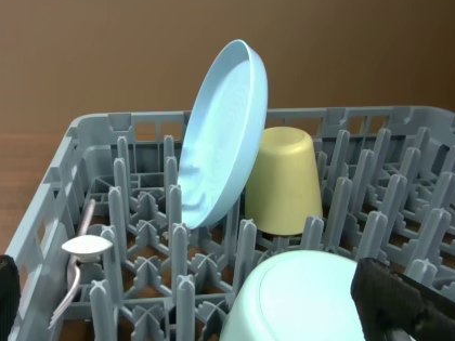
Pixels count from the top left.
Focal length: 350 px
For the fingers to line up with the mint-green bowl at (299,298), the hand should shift 6 cm right.
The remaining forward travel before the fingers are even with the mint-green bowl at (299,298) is 7 cm.
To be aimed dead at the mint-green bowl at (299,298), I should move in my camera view down.
